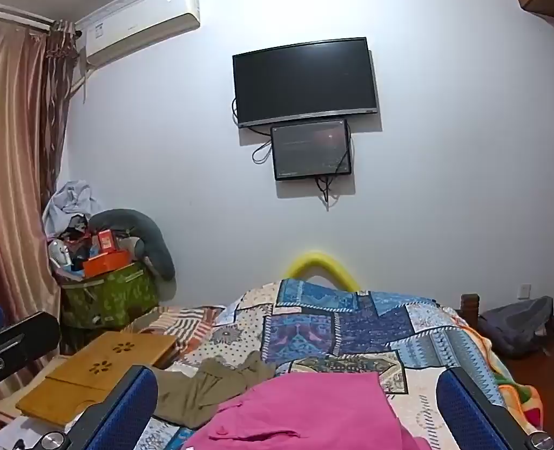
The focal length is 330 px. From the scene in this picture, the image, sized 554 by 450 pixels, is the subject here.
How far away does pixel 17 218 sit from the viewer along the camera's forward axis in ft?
4.975

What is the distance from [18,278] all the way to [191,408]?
4.935ft

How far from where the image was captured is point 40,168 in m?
1.781

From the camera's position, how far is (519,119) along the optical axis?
1.451 metres

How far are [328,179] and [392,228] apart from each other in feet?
1.376

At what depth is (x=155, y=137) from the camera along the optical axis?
1915 millimetres

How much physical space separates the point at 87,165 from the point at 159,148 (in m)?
0.616

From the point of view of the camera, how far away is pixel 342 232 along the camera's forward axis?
5.719 ft

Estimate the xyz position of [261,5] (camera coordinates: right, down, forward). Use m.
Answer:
(-0.111, -1.327, 1.679)

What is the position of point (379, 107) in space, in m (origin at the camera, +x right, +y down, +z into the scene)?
(0.521, -0.632, 1.625)

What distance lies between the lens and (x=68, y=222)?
186.3cm

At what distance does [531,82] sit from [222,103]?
1808mm

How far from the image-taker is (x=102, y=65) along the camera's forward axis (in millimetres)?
1963

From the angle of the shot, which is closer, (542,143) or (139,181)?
(542,143)

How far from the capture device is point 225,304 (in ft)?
6.333

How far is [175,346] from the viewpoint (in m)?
1.028

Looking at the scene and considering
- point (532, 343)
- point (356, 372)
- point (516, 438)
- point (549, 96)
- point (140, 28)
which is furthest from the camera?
point (140, 28)

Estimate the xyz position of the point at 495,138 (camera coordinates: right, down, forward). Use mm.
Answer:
(1168, -524, 1501)

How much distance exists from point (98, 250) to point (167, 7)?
4.928 feet

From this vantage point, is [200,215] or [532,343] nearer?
[532,343]

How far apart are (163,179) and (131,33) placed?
40.00 inches

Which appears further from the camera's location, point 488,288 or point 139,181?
point 139,181

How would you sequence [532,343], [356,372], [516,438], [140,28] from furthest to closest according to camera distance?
[140,28]
[532,343]
[356,372]
[516,438]
